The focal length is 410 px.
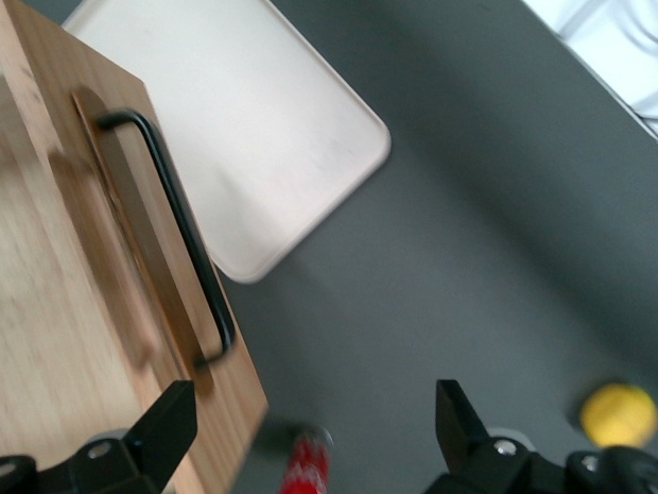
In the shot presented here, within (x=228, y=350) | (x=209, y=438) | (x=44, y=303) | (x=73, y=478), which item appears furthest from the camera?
(x=44, y=303)

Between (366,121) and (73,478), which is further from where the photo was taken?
(366,121)

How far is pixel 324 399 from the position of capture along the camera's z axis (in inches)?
21.31

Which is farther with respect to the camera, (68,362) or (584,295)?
(584,295)

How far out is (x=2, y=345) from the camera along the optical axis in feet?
1.012

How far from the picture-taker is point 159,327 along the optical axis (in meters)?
0.195

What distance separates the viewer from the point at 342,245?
51.6cm

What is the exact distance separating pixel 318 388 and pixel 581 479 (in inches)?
18.92

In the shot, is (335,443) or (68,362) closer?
(68,362)

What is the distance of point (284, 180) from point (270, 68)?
0.135m

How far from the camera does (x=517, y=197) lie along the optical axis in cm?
49.2

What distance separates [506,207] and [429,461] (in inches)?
13.71

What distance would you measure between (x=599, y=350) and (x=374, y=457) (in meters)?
0.322

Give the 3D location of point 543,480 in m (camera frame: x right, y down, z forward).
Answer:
(0.049, 0.053, 0.090)

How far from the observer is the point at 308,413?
0.545 meters

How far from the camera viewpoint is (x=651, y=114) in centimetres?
46.7

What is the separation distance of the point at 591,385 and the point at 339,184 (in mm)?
412

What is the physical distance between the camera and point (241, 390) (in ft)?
0.879

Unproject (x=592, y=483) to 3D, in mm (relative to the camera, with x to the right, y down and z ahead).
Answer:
(54, 49, 82)

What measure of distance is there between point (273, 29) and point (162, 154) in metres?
0.345

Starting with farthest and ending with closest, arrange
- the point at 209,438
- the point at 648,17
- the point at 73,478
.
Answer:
1. the point at 648,17
2. the point at 209,438
3. the point at 73,478

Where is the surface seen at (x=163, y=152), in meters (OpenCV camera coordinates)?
(-0.089, -0.051, 0.221)

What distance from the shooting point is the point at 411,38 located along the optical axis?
48.0 cm
